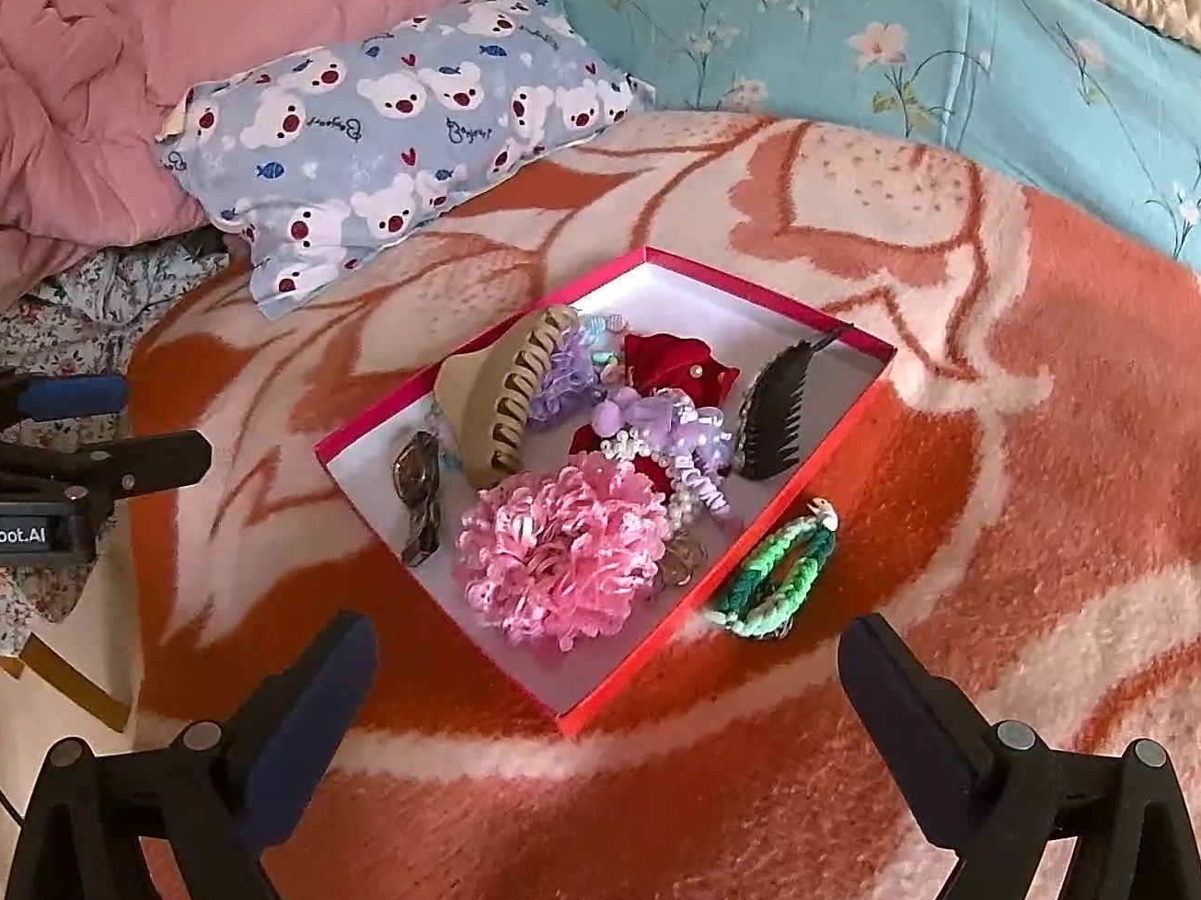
Operator: Is the pink scrunchie sitting left or right of the black comb in the photo?
Robot: left
Operator: To reach the bear-print pillow near (328,151) in this image, which way should the black comb go vertically?
Robot: up
Operator: Is the 3.7 cm opening of the gripper wide enough for the pink scrunchie? Answer yes or no.
Robot: No.
Operator: If you use the bear-print pillow near (328,151) as a reference, is the pink scrunchie on the left or the right in the photo?
Robot: right
Operator: Judging by the image, which way, down or up, should the bear-print pillow near (328,151) go to reach the pink scrunchie?
Robot: down
Operator: Which is true of the bear-print pillow near (328,151) compared with the pink scrunchie: it is farther from the camera, or it is closer to the camera?
Robot: farther
